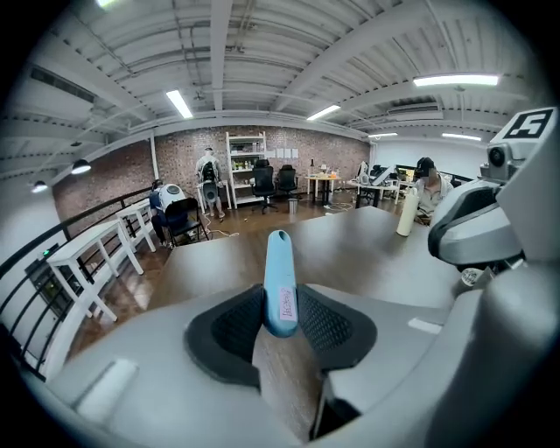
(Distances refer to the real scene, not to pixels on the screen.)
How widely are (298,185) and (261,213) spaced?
2385mm

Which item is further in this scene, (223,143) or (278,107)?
(223,143)

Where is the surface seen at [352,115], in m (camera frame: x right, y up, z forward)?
(2.594, 3.882, 3.687)

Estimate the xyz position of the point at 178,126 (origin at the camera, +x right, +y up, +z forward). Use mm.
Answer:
(-2860, 2687, 2645)

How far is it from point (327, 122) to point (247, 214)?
13.969 feet

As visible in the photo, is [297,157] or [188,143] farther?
[297,157]

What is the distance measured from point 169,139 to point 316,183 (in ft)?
15.21

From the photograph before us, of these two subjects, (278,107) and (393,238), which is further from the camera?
(278,107)

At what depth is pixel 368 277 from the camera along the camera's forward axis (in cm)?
30.6

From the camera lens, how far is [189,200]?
1464 mm

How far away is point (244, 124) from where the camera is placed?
11.088 ft

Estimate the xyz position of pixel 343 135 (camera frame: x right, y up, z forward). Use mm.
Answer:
(2710, 3788, 4805)

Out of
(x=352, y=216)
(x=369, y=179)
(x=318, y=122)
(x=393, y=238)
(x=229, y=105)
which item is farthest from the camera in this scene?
(x=318, y=122)

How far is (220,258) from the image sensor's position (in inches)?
16.76

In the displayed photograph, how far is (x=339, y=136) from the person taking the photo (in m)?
4.86

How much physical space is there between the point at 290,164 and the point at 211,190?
8.699ft

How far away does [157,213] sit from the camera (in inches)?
61.12

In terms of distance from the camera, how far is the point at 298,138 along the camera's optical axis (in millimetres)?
4246

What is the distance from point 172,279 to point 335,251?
0.53 meters

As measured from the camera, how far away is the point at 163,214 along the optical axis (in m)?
1.45

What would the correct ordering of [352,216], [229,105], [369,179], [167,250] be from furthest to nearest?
1. [229,105]
2. [369,179]
3. [167,250]
4. [352,216]

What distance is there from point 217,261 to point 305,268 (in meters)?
0.29

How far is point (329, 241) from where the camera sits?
486 millimetres
